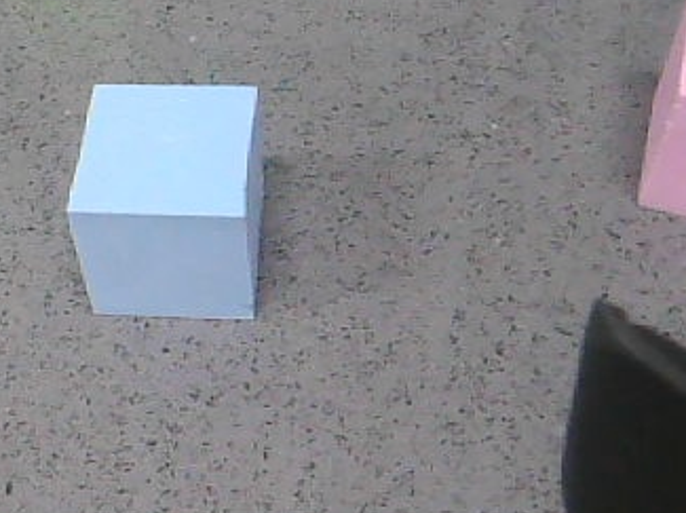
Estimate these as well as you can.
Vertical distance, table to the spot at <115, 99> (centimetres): 6
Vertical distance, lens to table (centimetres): 32
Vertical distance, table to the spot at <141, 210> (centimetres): 6
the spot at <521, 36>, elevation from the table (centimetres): 0
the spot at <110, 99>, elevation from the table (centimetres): 6
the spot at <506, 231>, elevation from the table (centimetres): 0
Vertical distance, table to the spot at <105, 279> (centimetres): 2
